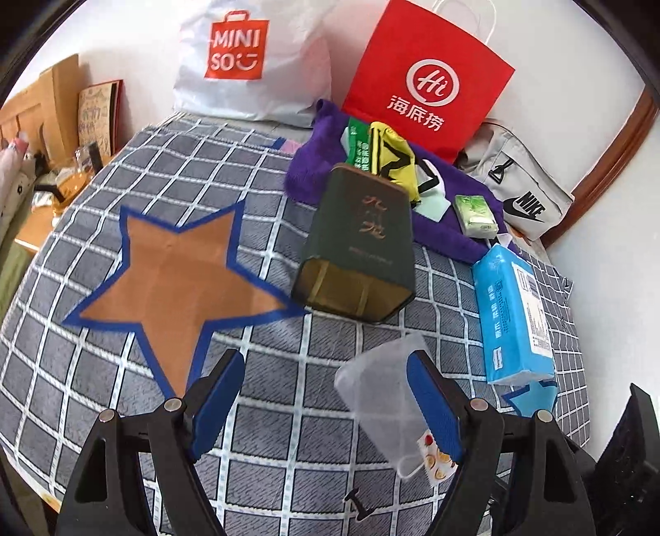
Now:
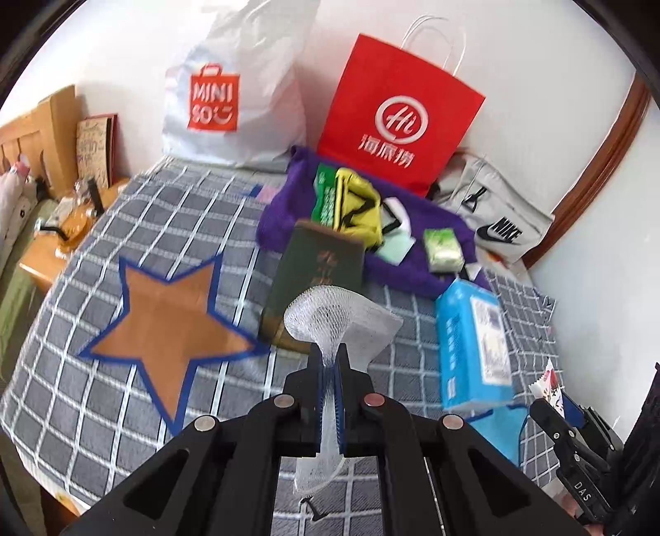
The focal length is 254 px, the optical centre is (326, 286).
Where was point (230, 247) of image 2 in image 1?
[253, 194]
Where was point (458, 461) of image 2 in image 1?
on the gripper
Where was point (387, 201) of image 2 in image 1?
[421, 160]
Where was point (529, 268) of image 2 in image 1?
[546, 248]
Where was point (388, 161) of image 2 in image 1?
[418, 123]
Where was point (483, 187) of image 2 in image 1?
[509, 159]
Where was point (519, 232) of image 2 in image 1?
[542, 208]
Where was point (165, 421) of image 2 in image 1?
hidden
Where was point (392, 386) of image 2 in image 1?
[439, 355]
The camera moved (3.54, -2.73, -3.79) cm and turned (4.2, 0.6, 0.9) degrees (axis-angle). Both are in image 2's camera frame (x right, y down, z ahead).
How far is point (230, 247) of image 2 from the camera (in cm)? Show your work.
In image 1: (253, 194)
Lens distortion: too large to triangulate
Depth ≈ 28.2 cm
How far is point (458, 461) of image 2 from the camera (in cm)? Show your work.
In image 1: it moves with the camera, so can't triangulate
Depth ≈ 4.6 cm
